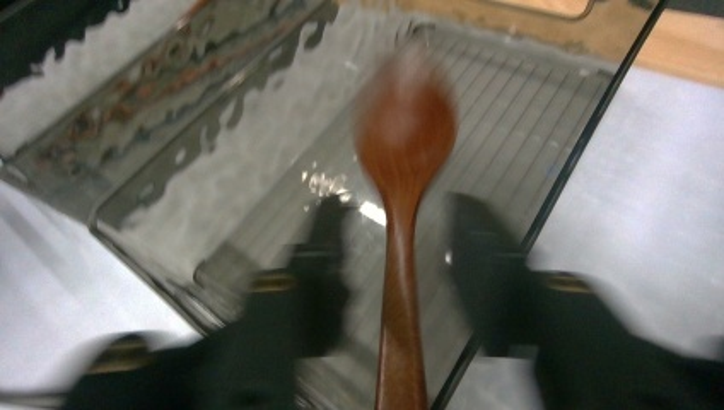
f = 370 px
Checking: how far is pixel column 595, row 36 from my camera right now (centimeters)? Close to 22.5 centimeters.
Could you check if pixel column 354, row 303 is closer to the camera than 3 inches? No
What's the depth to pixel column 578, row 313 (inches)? Looks like 2.3 inches.
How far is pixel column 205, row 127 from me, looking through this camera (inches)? That's 7.1 inches.
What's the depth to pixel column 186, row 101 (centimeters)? Its depth is about 24.2 centimeters.
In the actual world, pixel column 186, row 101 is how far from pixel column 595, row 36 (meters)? approx 0.260 meters
